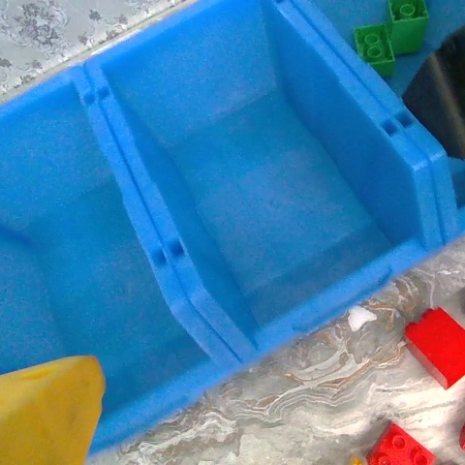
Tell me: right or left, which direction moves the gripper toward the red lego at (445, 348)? Right
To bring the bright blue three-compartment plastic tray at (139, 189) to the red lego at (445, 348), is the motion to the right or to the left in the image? Right
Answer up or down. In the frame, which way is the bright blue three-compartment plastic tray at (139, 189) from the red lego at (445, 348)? Up
